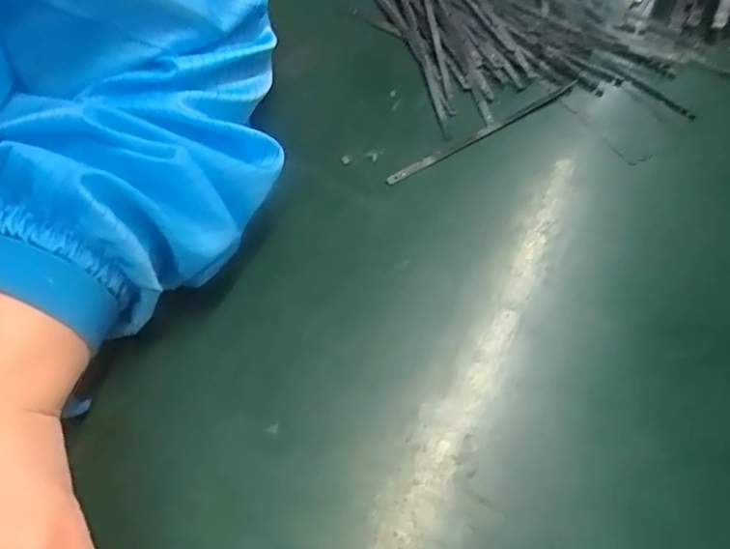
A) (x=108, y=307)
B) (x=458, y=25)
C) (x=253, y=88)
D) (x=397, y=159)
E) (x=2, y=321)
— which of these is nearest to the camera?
(x=2, y=321)

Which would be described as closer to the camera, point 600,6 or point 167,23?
point 167,23

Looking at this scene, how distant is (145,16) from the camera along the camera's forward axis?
8.55 inches

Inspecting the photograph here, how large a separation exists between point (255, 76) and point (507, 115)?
0.455 feet

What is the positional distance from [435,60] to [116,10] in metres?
0.197

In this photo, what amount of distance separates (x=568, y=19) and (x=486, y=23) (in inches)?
1.97

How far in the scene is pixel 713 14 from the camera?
354 millimetres

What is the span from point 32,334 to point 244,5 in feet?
0.534

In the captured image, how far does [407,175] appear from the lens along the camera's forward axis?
29.4 centimetres

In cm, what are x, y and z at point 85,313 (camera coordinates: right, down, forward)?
(-9.9, 1.4, 20.4)

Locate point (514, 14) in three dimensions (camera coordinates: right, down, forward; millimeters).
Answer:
(91, -158, 352)

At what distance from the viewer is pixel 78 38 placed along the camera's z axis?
0.683 feet

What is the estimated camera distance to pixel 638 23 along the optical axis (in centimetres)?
36.8

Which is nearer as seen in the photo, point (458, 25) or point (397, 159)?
point (397, 159)

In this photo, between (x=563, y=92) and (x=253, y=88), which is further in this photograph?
(x=563, y=92)

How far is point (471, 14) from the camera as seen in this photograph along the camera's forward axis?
352 millimetres

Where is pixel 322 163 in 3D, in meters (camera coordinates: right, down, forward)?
(-0.022, -0.057, 0.299)

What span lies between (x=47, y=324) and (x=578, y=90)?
0.967 feet

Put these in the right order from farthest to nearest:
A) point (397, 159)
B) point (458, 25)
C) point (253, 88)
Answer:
point (458, 25) > point (397, 159) > point (253, 88)

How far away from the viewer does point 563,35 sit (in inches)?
13.59

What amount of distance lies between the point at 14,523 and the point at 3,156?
0.389 ft

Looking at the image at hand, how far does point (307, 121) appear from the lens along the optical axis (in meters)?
0.312

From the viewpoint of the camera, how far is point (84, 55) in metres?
0.213
